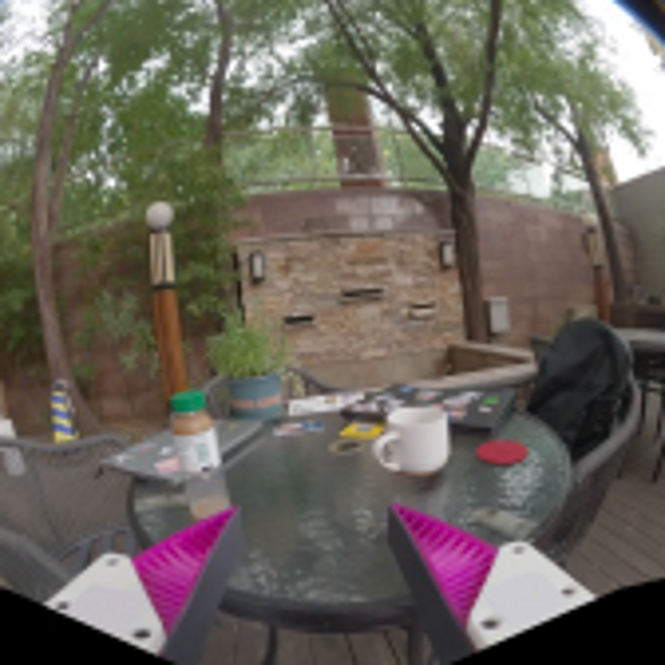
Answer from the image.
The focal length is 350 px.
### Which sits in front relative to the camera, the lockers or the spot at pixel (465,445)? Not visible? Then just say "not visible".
not visible

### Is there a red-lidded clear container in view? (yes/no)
no

### If you stretched a string from the green cap at (188,401) straight to the spot at pixel (484,413), how long would it be? Measure in cm. Leave out the unit. Not visible? Then just say "not visible".
54.9

### Do you have the white mug in sight? (yes/no)
yes

### Could you estimate how far the spot at pixel (227,350) is from the camera? Measure in cm. Leave out the unit.
77.1

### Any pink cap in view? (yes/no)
no

